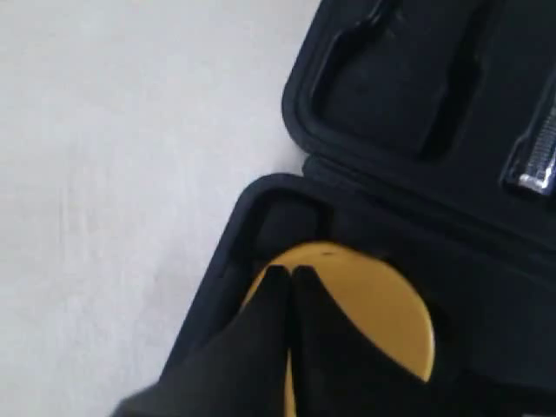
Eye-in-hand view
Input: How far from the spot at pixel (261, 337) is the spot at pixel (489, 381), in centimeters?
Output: ~7.9cm.
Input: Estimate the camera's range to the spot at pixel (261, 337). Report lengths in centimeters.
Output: ~7.9cm.
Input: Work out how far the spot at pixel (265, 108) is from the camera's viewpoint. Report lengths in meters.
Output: ~0.147m.
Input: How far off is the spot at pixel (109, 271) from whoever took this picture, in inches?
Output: ~5.9in.
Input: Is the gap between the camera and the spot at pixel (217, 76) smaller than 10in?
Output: Yes.
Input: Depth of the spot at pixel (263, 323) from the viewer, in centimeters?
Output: ~8.4cm.
